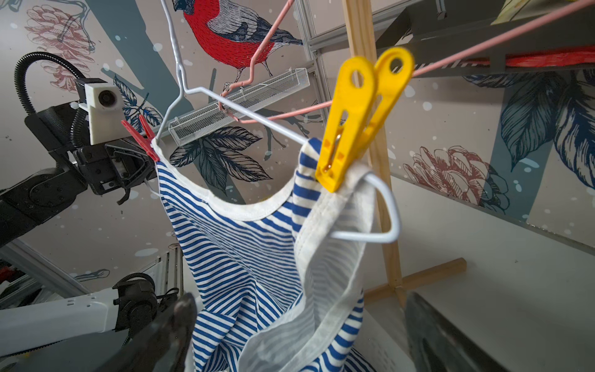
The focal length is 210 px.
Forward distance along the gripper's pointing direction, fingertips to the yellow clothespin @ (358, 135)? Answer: 0.013 metres
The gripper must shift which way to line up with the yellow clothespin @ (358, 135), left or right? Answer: Right
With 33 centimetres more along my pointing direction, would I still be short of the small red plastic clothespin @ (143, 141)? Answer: No
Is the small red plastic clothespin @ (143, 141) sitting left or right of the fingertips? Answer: Left
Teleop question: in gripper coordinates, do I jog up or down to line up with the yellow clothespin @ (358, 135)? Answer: Up
